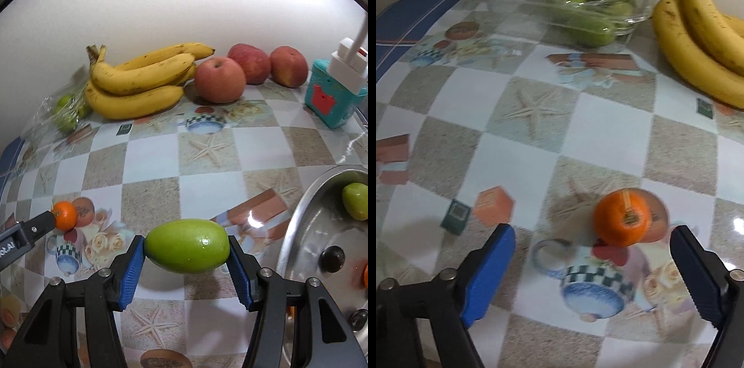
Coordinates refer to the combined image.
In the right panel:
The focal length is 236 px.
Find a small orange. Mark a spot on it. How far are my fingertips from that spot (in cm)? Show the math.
Where the fingertips would meet: at (590, 223), depth ~ 13.1 cm
Small orange: at (622, 218), depth ~ 13.7 cm
Ahead = object depth - fingertip depth = 13.7 - 13.1 = 0.6 cm
Right of the fingertips ~ 1.9 cm
Down from the fingertips ~ -0.1 cm
Straight-line distance = sqrt(ahead**2 + right**2 + down**2) = sqrt(0.6**2 + 1.9**2 + (-0.1)**2) = 2.0 cm
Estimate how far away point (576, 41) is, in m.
0.234
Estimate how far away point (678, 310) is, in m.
0.142
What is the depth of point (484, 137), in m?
0.180
